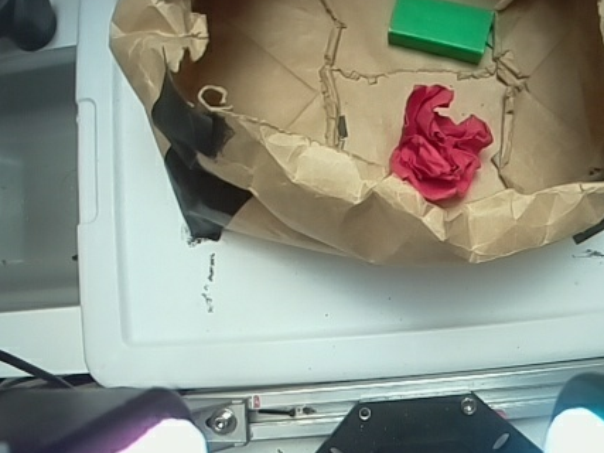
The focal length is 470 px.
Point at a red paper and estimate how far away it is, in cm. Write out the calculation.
Location: (442, 146)
Edge pixels: (402, 128), (481, 165)
Span in pixels = √((481 − 402)² + (165 − 128)²) = 87 px
True span ≈ 5.3 cm
Distance from the camera = focal length × true span / span in pixels = 470 × 5.3 / 87 = 28.6 cm
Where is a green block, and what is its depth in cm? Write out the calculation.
Location: (442, 26)
Edge pixels: (391, 17), (489, 38)
Span in pixels = √((489 − 391)² + (38 − 17)²) = 100 px
True span ≈ 6.2 cm
Distance from the camera = focal length × true span / span in pixels = 470 × 6.2 / 100 = 29.1 cm
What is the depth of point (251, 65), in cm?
29.9
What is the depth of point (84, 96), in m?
0.299
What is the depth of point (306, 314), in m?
0.282
